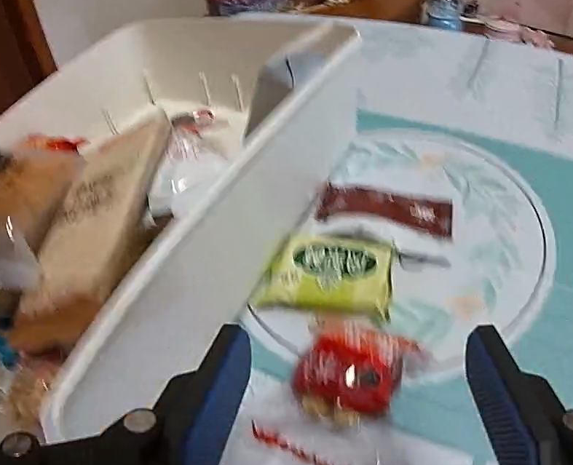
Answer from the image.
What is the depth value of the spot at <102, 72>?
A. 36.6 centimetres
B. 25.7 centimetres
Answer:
A
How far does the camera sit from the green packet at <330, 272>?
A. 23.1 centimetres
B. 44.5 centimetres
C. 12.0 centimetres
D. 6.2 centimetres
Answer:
A
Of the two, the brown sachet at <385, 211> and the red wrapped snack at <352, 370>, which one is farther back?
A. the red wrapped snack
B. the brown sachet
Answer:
B
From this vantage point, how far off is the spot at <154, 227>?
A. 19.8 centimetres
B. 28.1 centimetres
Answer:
A
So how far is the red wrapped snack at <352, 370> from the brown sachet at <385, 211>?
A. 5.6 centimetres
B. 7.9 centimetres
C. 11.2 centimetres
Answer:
C
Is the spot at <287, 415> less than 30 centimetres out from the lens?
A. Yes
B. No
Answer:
A
